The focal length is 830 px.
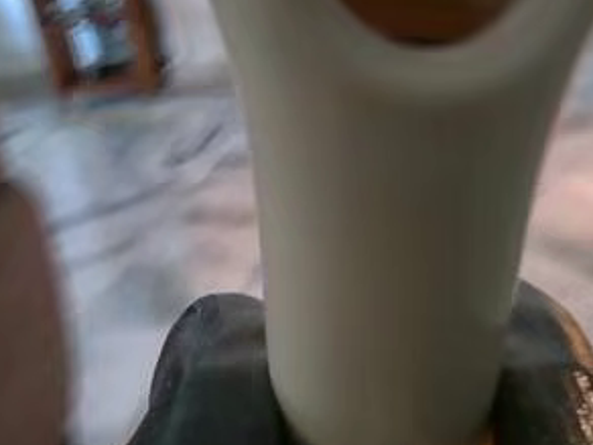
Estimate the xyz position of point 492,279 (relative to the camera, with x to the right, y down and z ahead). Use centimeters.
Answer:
(1.6, 0.5, 6.6)

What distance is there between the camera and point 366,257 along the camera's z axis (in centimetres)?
6.2

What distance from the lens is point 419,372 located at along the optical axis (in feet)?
0.212

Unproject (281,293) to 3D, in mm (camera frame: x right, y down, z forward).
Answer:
(-1, 6, 69)

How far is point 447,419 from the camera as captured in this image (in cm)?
6.8

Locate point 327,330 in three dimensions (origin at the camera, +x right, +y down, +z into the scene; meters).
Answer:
(0.003, 0.009, 0.065)

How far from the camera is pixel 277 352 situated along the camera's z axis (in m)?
0.071

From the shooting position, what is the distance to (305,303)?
0.066 metres

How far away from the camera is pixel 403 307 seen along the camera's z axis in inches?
2.44

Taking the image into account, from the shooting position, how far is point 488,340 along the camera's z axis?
0.217ft

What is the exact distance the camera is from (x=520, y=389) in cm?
6.9

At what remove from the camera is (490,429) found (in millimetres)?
70

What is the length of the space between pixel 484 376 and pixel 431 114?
22mm
